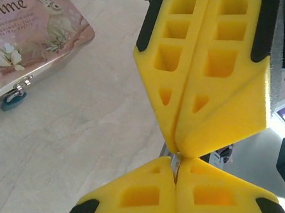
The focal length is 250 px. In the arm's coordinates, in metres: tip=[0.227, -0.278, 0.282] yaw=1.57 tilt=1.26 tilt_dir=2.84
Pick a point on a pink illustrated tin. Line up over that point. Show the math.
Pink illustrated tin: at (19, 19)
Where the gripper would land: (176, 171)
Error right in the picture ≈ -0.075 m
Error up in the picture ≈ 0.191 m
Picture right, in the arm's axes = (cos(yaw), sin(yaw)) = (cos(1.57), sin(1.57)) = (0.001, 1.000)
Picture up, in the arm's axes = (-sin(yaw), cos(yaw)) = (-1.000, 0.001)
Move = error right × picture right + error up × picture up = -0.075 × (0.001, 1.000) + 0.191 × (-1.000, 0.001) = (-0.191, -0.075) m
Target = tip + move = (0.227, -0.278) + (-0.191, -0.075) = (0.036, -0.353) m
Distance to move = √((-0.191)² + (-0.075)²) = 0.205 m
Lined up before the move (within 0.02 m)? 0.205 ≥ 0.02, so no
